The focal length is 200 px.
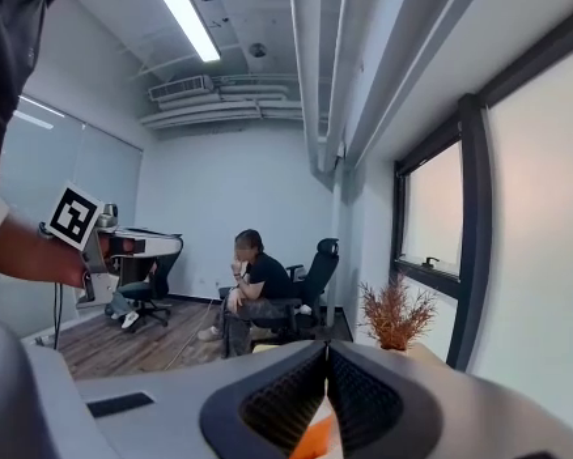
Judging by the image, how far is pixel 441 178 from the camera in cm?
90.8

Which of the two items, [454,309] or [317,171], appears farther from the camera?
[317,171]

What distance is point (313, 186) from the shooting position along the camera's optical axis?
271.1 centimetres

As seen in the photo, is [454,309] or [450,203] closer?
[454,309]

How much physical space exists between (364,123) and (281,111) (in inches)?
58.23

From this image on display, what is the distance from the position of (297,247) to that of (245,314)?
1.406 m

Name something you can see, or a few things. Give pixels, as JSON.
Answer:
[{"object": "tissue pack", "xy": [317, 443]}]

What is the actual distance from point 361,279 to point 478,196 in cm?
113.4

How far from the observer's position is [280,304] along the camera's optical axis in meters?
1.442

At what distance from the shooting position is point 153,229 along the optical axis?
3.050m

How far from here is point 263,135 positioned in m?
2.863

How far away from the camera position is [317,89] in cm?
111.5

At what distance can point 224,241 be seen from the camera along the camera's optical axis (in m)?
2.887

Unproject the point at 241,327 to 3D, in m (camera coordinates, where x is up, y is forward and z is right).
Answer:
(-0.766, 1.487, -0.381)

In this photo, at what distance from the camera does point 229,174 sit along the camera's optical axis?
290.6 cm

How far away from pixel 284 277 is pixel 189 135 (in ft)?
9.492

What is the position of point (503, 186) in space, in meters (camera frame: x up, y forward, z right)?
(0.202, 0.499, 0.841)
